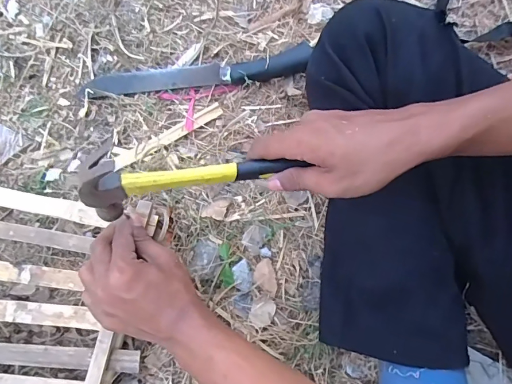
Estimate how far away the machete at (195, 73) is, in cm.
48.5
